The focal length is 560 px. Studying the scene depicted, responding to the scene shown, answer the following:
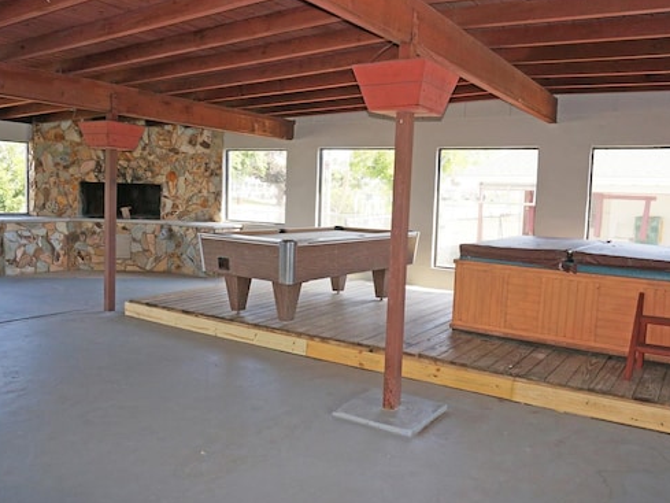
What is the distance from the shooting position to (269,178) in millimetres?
9805

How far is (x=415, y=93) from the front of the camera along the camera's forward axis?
3352 mm

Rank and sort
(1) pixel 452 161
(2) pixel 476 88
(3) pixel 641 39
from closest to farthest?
(3) pixel 641 39, (2) pixel 476 88, (1) pixel 452 161

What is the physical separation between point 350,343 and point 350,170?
184 inches

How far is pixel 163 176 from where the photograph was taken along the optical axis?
9.85 m

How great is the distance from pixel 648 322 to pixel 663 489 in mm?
1508

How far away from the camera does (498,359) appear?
4.42 metres

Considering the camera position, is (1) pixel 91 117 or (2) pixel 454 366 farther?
(1) pixel 91 117

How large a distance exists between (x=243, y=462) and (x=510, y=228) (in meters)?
5.60

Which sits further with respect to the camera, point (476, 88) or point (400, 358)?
point (476, 88)

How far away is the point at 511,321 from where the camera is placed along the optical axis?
194 inches

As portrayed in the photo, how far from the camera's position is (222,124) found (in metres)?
7.93

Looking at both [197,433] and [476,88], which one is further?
[476,88]

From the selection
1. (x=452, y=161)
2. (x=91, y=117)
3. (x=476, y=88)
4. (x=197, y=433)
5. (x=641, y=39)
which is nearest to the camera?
(x=197, y=433)

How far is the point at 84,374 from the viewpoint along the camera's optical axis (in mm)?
4441

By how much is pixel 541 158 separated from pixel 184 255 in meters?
5.81

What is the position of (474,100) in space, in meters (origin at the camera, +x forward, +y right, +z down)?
(7.37, 1.85, -1.99)

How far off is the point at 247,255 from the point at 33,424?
8.00 feet

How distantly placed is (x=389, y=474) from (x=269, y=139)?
24.2 ft

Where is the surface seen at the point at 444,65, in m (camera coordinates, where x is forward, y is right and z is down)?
(3.95, 0.78, -1.32)

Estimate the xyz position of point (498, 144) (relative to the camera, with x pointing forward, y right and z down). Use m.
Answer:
(7.39, 2.17, -1.42)

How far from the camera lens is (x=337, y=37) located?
15.3ft

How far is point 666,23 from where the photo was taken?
3.96 m
